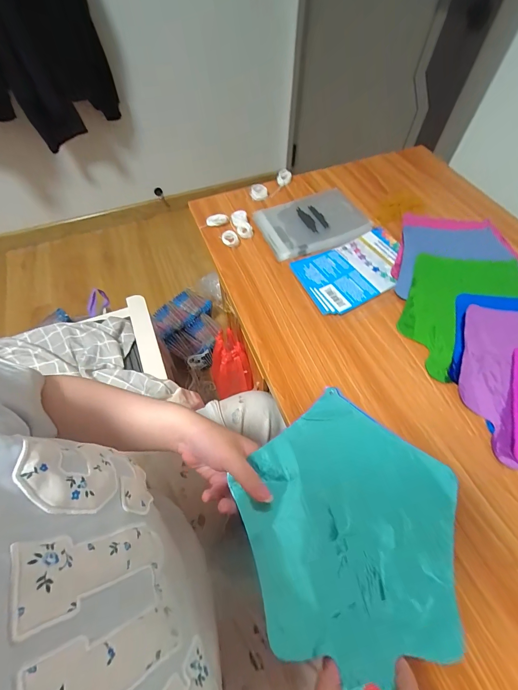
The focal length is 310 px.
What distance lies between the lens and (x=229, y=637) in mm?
424

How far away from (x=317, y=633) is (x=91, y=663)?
0.191 metres

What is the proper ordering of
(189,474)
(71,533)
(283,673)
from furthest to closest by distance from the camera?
(189,474)
(283,673)
(71,533)

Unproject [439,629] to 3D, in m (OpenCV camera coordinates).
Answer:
(0.155, 0.244, 0.263)

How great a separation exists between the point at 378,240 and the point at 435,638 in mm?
516

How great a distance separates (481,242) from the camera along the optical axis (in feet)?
1.769

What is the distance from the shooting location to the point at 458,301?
1.532 feet

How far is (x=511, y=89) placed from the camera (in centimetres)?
83.8

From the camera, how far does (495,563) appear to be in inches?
12.11

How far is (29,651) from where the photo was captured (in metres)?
0.157

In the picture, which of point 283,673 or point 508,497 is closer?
point 508,497

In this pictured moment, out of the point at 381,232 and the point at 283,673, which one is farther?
the point at 381,232

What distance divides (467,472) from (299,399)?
0.205 m

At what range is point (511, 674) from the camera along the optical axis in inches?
10.38

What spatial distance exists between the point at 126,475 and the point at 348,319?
347 mm

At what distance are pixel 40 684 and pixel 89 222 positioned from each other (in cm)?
187.2

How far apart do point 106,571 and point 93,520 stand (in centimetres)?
3.5

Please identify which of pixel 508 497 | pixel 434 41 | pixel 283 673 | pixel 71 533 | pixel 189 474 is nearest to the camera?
pixel 71 533

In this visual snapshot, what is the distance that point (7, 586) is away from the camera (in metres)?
0.165

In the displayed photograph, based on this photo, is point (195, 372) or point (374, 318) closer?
point (374, 318)

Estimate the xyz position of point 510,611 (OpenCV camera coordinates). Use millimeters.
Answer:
(236, 250, 288)

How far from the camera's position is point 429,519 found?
31.6 centimetres

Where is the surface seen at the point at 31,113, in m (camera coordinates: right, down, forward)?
(-0.784, -0.797, 1.058)
